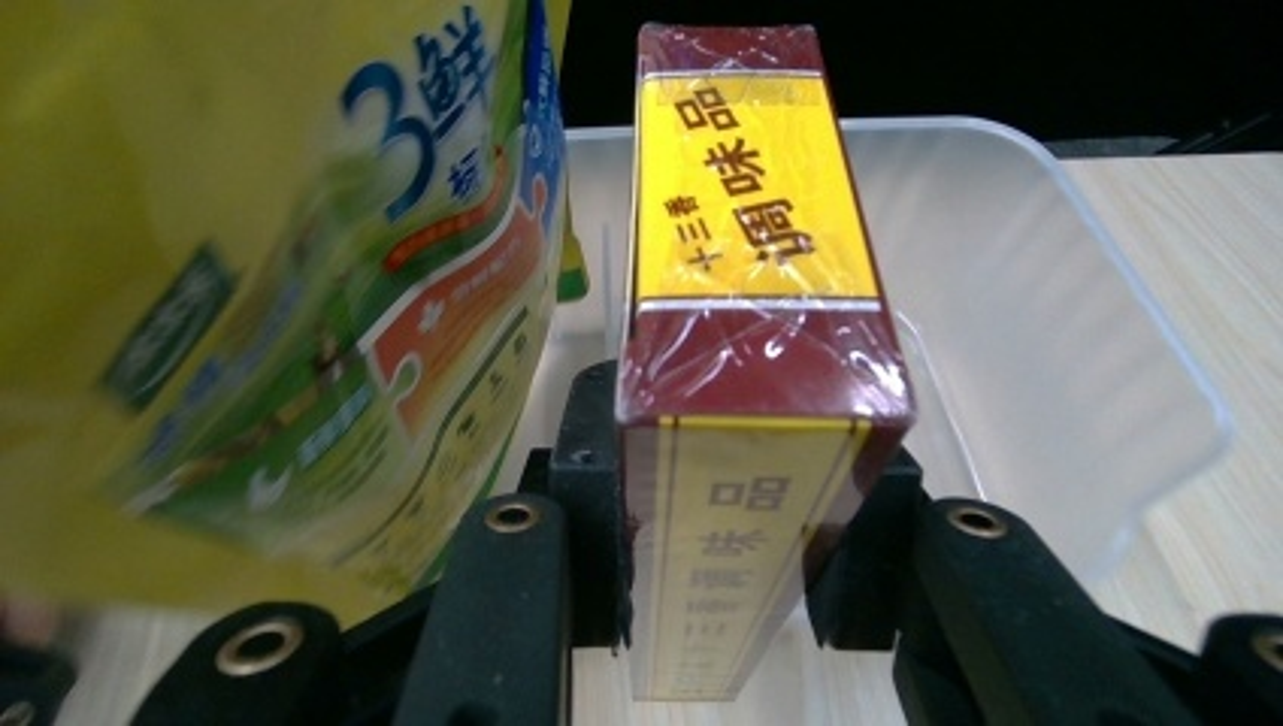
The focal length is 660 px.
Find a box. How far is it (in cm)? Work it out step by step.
Location: (748, 349)
Opposite edges: (618, 363), (906, 363)
Span in pixels = 906 - 618 = 288 px
True span ≈ 2.4 cm
Depth = focal length · true span / span in pixels = 660 · 2.4 / 288 = 5.5 cm
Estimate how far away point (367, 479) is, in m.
0.13
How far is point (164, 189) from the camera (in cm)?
6.8
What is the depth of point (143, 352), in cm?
7.2
